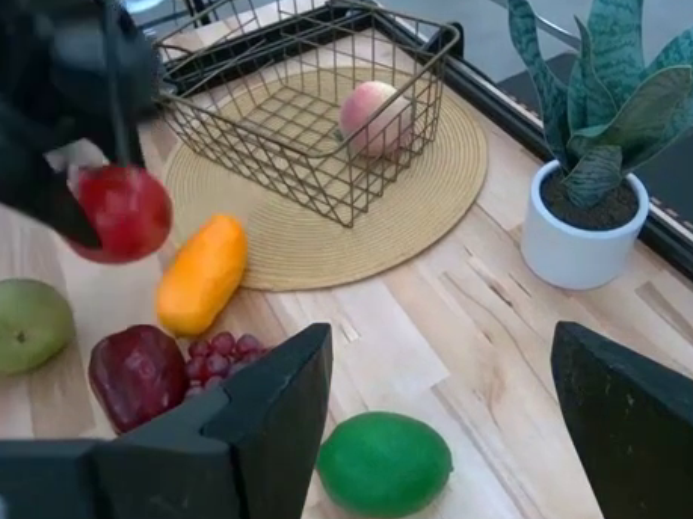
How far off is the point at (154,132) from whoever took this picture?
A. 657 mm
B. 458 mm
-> A. 657 mm
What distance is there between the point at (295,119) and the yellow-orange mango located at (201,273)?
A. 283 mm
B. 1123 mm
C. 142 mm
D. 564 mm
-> A. 283 mm
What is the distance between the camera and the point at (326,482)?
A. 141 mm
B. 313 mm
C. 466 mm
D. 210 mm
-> B. 313 mm
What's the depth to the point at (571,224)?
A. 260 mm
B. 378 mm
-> B. 378 mm
